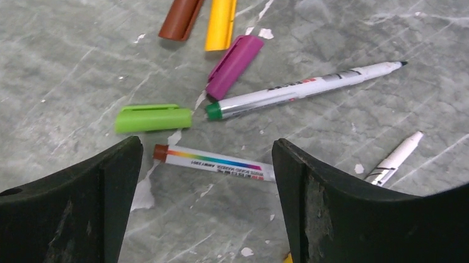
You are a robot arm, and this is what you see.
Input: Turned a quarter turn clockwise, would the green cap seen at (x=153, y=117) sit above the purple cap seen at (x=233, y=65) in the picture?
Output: yes
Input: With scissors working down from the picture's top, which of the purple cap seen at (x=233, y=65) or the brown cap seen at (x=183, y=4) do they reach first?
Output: the brown cap
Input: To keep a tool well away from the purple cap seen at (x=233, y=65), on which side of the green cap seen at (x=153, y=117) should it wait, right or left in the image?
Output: left
